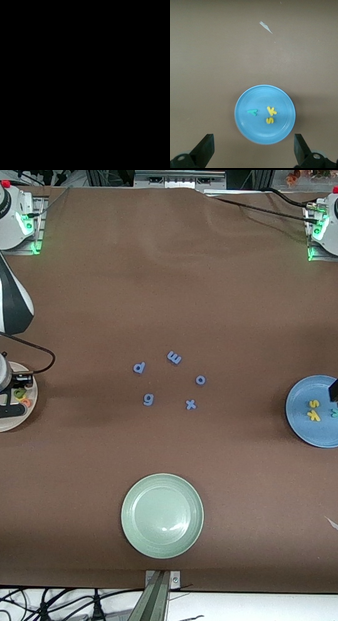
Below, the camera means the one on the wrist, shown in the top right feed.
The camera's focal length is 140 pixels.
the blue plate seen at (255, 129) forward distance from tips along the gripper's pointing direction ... 28.8 cm
